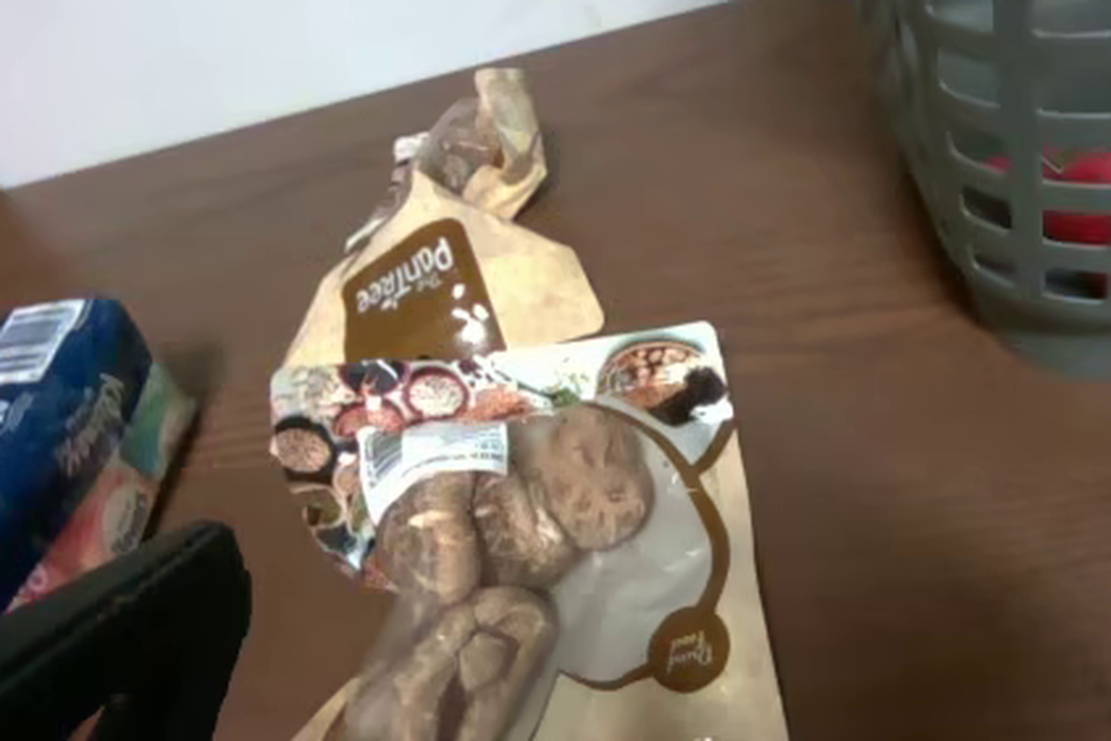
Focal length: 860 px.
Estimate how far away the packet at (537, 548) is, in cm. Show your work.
Actual span ≈ 12.7 cm
Opposite edges: (340, 566), (748, 529)
Span in pixels = √((748 − 340)² + (566 − 529)²) = 410 px
Depth = focal length × actual span / span in pixels = 860 × 12.7 / 410 = 26.6 cm
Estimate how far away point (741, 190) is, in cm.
42.5
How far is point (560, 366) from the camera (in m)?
0.31
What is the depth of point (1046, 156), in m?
0.23
